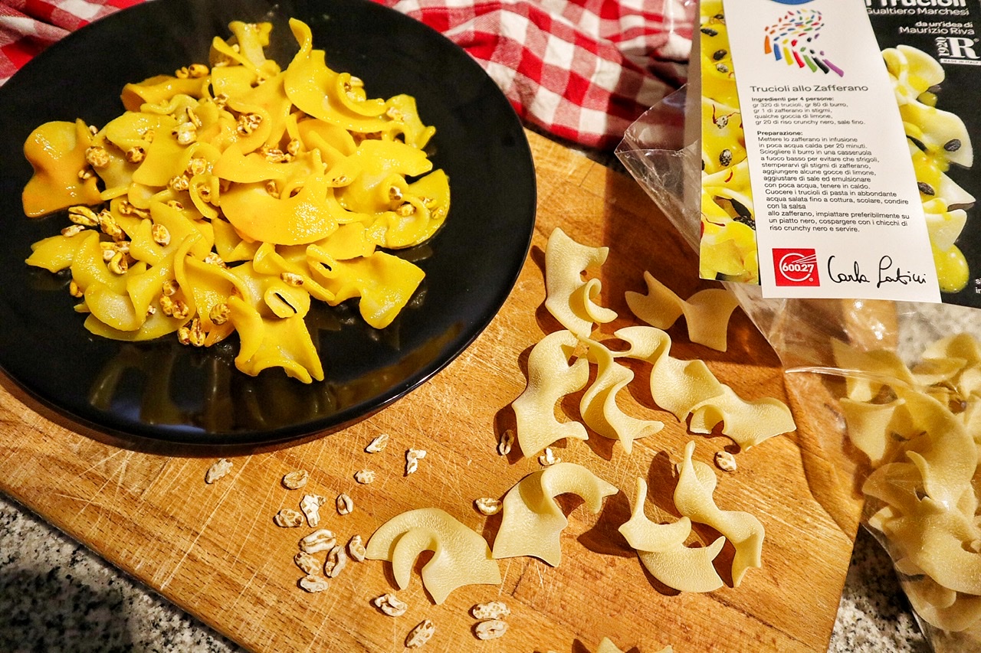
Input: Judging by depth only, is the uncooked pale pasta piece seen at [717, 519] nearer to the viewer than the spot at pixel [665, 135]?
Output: yes
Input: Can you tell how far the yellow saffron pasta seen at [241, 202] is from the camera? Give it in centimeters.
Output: ~33 cm
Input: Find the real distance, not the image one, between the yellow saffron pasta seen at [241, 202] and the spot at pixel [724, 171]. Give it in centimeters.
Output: ~19 cm
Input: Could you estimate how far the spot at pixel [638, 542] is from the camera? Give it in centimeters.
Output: ~30 cm
